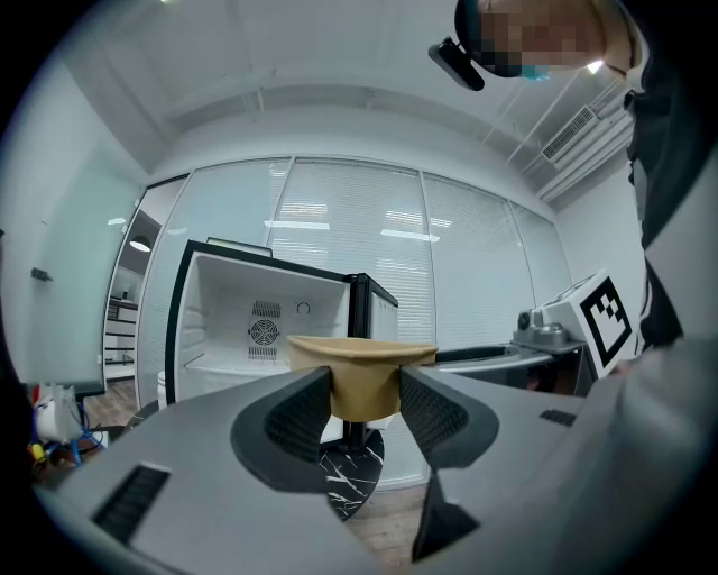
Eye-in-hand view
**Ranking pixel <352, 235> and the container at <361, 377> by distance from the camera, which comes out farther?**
Pixel <352, 235>

